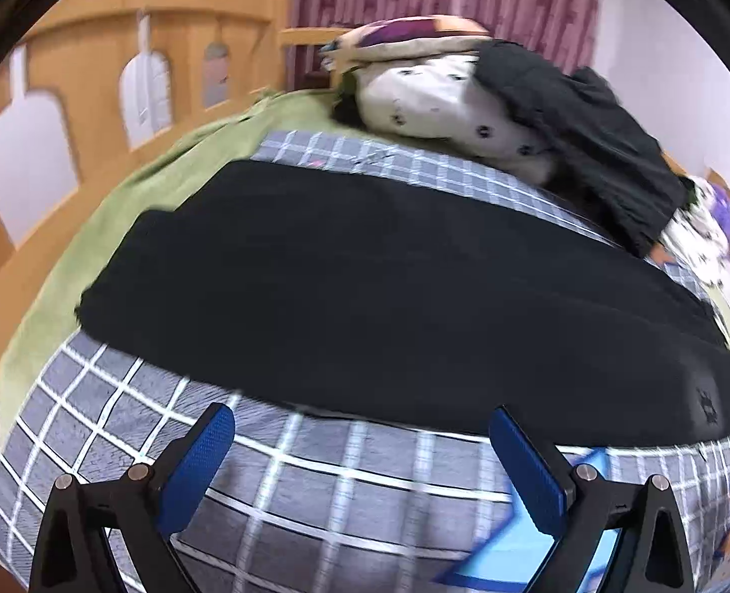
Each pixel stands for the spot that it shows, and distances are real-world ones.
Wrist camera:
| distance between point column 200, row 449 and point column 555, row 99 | 62.5 centimetres. |
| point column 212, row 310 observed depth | 20.5 centimetres. |
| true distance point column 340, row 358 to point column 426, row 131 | 50.8 centimetres. |
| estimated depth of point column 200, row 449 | 7.8 centimetres. |
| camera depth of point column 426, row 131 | 52.9 centimetres. |
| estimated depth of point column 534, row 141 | 47.5 centimetres. |
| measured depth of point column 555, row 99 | 37.7 centimetres. |
